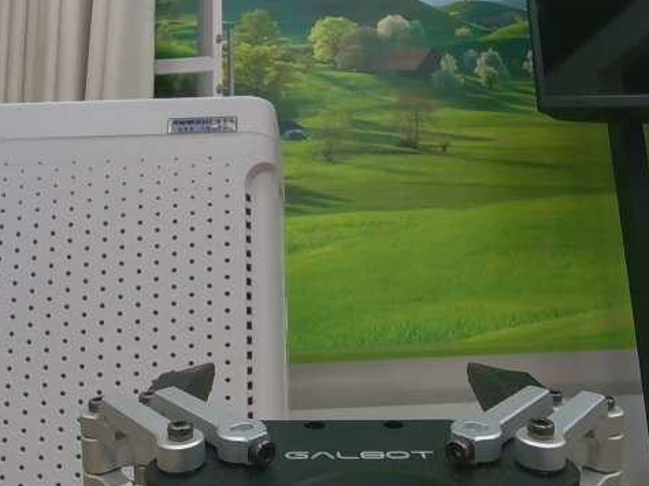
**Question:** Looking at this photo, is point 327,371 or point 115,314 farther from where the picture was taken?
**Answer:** Point 327,371.

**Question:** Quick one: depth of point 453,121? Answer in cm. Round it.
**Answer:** Roughly 110 cm.

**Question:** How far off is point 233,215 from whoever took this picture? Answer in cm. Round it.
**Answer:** Roughly 52 cm.

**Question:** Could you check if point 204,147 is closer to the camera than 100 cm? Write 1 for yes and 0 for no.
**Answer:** 1

